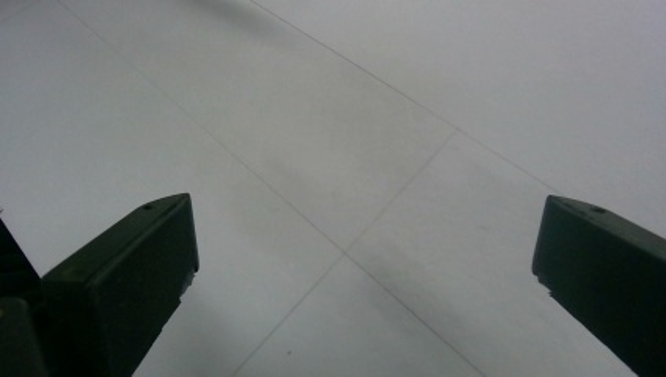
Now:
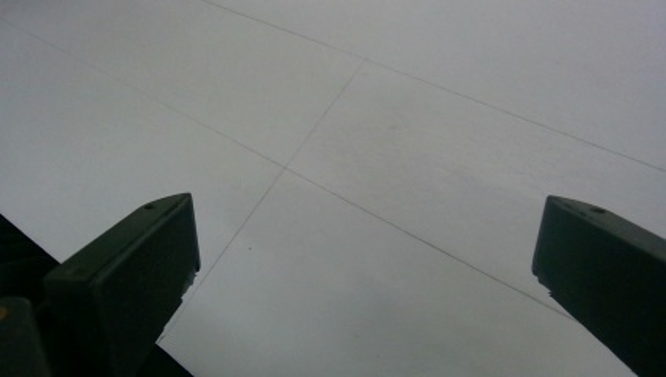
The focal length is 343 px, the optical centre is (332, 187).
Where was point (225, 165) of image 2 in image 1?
[272, 231]
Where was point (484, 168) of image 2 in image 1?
hidden
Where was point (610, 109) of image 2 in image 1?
out of view
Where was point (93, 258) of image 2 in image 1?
on the gripper
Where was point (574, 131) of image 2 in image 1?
out of view
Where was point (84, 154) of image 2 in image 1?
[113, 180]
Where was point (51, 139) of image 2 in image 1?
[81, 152]
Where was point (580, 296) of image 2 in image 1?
on the gripper
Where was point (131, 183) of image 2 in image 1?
hidden
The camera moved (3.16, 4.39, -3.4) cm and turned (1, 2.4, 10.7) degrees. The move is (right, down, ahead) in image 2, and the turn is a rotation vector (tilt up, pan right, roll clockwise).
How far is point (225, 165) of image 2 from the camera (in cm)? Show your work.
Same point in image 1: (272, 231)
Lens distortion: small
Corrected for the turn = (272, 231) rotated by (-1, -2.4, -10.7) degrees = (267, 249)
Shift in y = 249 − 165 = 84 px
Pixels from centre = 249 − 187 = 62 px
Depth = (focal length × move down − pixels from centre × move ahead) / shift = (343 × 4.39 − 62 × (-3.4)) / 84 = (1505.77 − (-210.8)) / 84 = 1716.57 / 84 = 20.4 cm
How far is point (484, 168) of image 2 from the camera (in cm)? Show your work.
Same point in image 1: hidden, so can't triangulate
Estimated depth ≈ 18.5 cm
